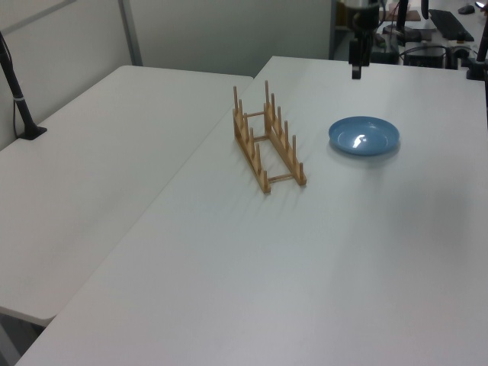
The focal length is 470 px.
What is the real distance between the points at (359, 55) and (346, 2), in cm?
12.7
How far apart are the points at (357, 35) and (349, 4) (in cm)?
7.4
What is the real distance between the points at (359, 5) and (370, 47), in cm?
14.4
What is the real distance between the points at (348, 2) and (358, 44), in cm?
10.1
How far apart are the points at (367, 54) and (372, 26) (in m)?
0.116
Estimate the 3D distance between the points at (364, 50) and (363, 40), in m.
0.024
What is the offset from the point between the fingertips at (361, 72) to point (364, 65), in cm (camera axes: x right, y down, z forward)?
1.8, -2.7, 3.0
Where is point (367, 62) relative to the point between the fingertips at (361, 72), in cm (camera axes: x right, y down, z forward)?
2.2, -3.4, 2.3
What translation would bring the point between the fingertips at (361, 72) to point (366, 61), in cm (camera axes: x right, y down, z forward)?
2.0, -3.6, 2.3
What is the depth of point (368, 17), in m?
1.092
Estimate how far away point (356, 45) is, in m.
1.103
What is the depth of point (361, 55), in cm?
113.5
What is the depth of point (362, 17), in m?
1.093
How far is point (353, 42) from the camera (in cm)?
110.4
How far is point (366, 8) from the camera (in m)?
1.086
